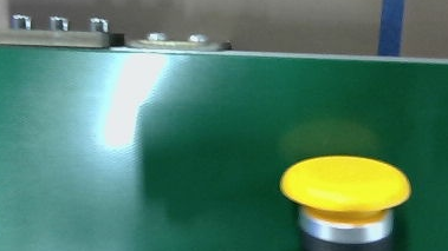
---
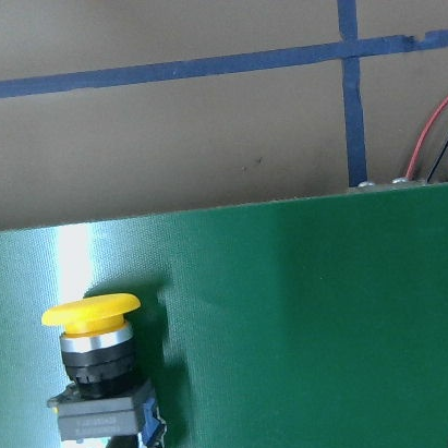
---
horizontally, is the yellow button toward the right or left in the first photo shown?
right
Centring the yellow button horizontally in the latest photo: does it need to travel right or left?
right
